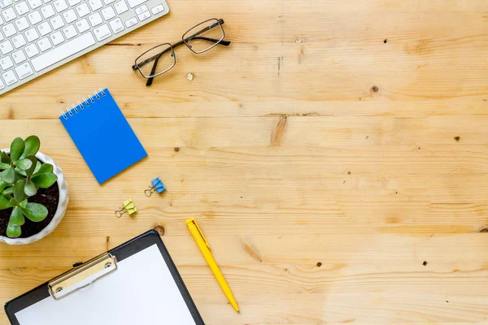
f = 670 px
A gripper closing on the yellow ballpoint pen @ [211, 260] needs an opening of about 0.010 meters.
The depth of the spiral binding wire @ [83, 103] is 0.931 meters.
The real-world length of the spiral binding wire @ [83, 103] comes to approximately 0.067 meters.
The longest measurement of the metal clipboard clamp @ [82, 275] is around 0.104 meters.
